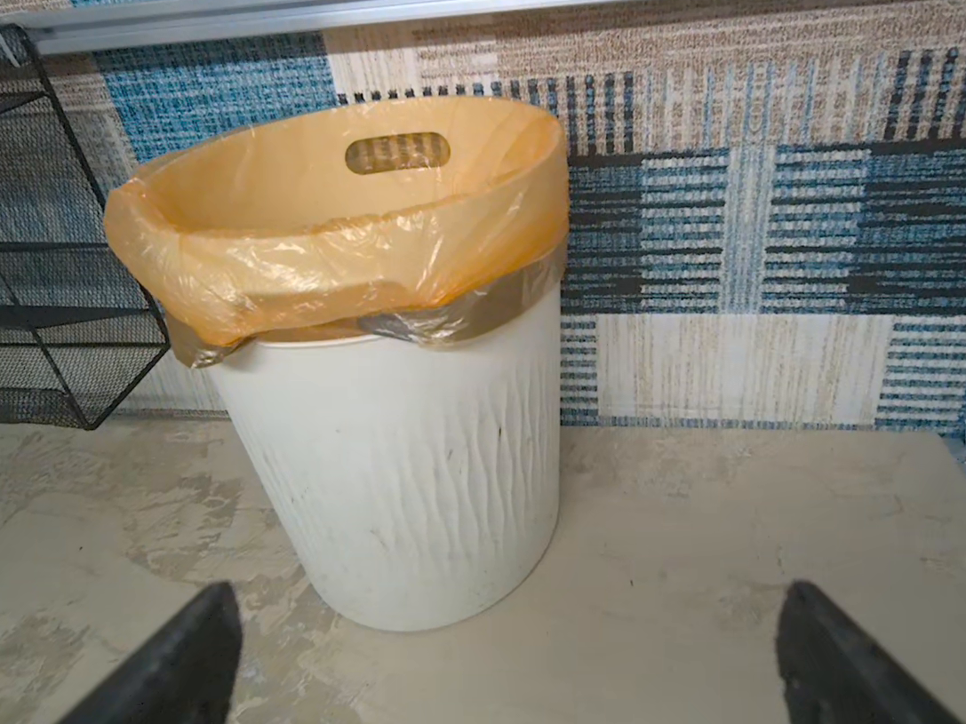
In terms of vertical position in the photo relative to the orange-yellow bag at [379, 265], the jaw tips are further down.
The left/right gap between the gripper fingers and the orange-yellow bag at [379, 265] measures 6cm left.
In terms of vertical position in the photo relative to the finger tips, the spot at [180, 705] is further down.
